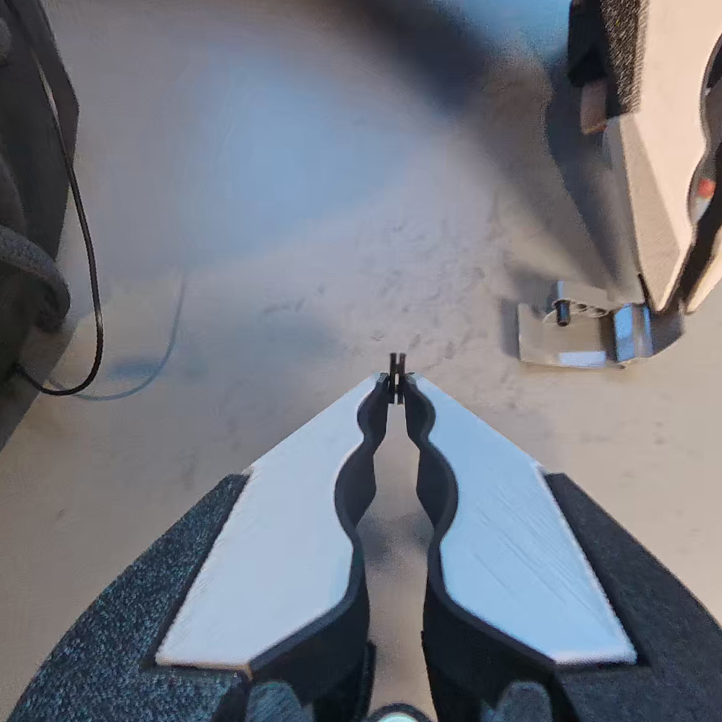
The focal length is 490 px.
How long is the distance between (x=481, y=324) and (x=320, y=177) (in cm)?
9.4

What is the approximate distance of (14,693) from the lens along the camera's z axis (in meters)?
0.149

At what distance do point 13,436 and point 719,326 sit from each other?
0.266 metres

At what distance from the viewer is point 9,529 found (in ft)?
0.556

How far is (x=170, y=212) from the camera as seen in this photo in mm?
218

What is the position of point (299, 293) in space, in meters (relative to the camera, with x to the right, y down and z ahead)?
(-0.022, -0.024, 0.200)

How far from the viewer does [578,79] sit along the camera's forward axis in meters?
0.173

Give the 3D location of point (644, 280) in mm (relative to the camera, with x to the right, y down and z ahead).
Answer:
(98, -26, 164)

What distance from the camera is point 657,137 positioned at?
0.145 meters

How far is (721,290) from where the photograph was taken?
18.9 cm

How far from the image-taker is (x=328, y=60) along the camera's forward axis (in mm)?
246

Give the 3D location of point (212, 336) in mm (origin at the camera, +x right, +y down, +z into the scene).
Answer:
(-54, -7, 194)

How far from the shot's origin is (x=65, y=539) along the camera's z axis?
0.167m

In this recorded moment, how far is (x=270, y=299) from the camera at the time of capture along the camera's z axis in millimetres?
199
